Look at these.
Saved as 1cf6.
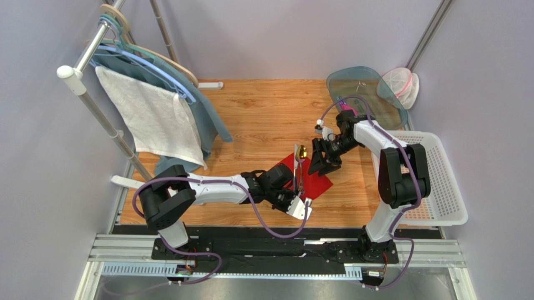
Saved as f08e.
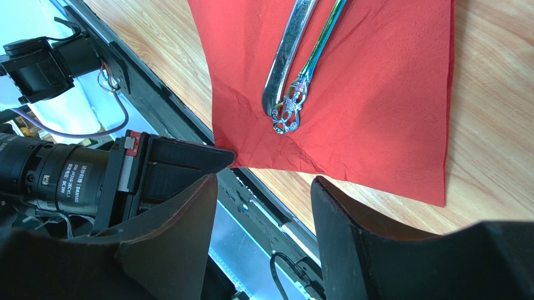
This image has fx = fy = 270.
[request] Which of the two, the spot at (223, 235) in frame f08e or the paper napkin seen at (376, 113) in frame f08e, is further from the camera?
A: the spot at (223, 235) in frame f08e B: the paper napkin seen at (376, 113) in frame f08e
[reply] A: the spot at (223, 235) in frame f08e
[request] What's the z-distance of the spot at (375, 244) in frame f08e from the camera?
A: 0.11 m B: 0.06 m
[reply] B: 0.06 m
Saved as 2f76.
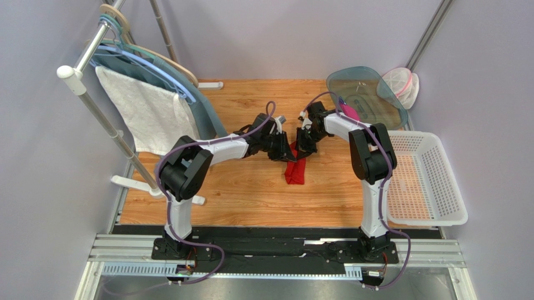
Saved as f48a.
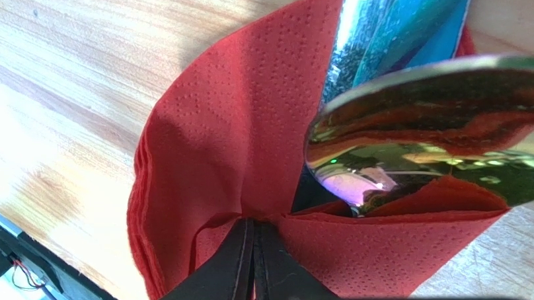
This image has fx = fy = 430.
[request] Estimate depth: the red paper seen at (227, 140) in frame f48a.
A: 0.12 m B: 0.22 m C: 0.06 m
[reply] A: 0.12 m
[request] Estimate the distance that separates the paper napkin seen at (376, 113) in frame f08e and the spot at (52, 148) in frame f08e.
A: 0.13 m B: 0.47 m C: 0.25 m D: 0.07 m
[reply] C: 0.25 m
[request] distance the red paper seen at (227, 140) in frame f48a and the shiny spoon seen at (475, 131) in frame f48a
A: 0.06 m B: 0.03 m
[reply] A: 0.06 m
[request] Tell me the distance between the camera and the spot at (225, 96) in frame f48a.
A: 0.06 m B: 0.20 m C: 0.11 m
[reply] C: 0.11 m
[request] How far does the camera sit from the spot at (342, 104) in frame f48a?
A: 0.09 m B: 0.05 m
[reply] A: 0.09 m
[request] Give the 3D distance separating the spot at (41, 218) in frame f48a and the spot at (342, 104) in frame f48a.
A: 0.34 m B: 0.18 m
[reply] A: 0.34 m
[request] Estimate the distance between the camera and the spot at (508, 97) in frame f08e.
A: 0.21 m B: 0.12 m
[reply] B: 0.12 m
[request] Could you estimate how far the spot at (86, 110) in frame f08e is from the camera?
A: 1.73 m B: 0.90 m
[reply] B: 0.90 m
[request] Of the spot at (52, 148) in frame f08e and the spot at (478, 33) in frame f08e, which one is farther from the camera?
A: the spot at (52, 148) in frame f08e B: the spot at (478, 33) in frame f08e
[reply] A: the spot at (52, 148) in frame f08e
